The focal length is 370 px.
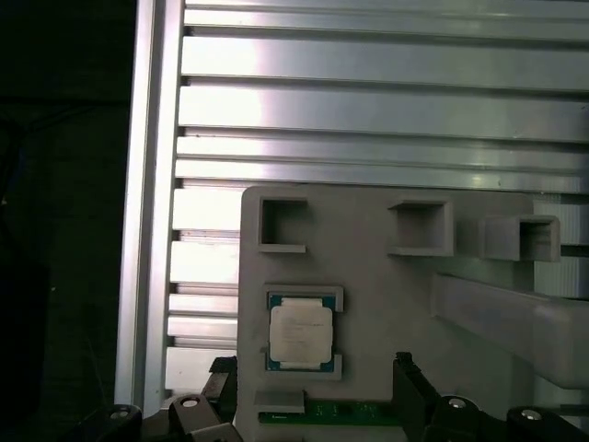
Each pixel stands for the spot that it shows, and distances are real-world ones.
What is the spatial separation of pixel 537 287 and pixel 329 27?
256 mm

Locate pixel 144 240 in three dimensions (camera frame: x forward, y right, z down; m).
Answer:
(0.278, -0.113, 0.012)

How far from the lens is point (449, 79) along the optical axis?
11.08 inches

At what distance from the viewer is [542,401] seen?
27.1 cm

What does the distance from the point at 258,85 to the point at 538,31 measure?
223 millimetres

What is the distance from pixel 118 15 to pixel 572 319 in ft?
4.55

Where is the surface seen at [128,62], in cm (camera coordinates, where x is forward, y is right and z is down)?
(113.4, -51.5, -50.9)

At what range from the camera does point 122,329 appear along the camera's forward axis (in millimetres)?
274

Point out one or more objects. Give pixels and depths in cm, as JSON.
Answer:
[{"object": "cpu", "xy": [300, 336], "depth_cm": 25.2}]

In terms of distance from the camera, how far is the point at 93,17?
1.14 metres

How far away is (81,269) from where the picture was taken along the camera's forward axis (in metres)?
1.12

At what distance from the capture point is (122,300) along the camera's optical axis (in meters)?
0.28

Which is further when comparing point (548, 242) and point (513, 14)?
point (513, 14)

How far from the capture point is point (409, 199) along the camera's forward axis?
23.4 centimetres

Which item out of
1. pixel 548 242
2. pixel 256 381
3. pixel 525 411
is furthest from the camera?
pixel 256 381

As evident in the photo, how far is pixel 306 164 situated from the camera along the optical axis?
28.0 cm

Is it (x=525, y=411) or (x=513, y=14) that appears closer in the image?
(x=525, y=411)

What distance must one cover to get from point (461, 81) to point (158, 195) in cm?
25.0
